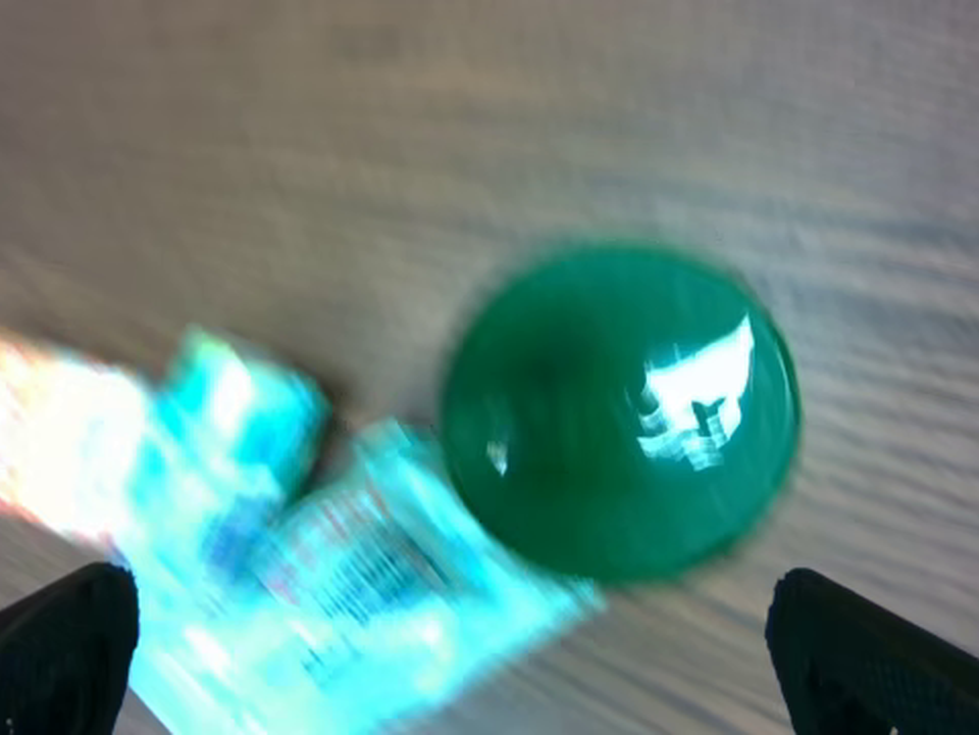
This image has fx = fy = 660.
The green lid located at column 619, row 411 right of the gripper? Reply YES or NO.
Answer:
YES
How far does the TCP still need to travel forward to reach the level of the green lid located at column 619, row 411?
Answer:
3.2 centimetres
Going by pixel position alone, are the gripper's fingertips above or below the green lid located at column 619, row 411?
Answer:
below
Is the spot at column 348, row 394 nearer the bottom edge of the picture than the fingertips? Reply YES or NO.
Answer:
NO
